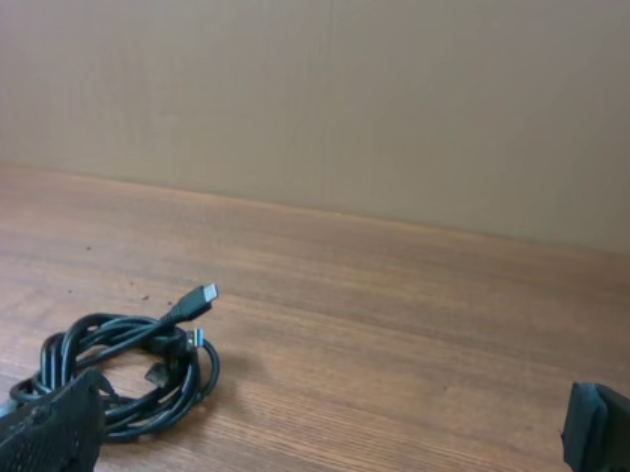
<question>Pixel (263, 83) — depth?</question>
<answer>Roughly 62.5 cm from the viewpoint.</answer>
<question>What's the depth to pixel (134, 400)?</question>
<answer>32.6 cm from the camera.</answer>
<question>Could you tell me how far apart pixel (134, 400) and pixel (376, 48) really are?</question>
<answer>About 44.5 cm apart.</answer>
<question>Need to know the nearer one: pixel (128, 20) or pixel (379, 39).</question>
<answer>Pixel (379, 39).</answer>
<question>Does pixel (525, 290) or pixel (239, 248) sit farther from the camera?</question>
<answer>Pixel (239, 248), I'd say.</answer>
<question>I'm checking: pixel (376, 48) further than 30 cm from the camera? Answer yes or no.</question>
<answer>Yes.</answer>
